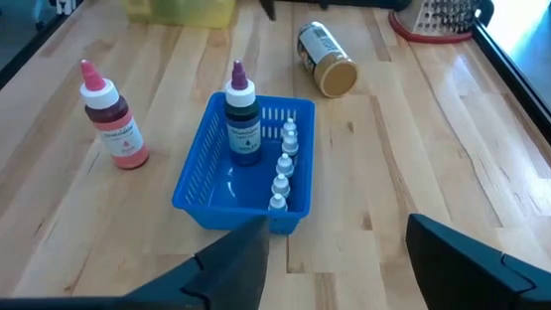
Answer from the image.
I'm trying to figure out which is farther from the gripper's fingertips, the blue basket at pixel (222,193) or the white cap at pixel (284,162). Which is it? the blue basket
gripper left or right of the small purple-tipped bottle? right
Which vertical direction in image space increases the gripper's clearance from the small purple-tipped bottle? down
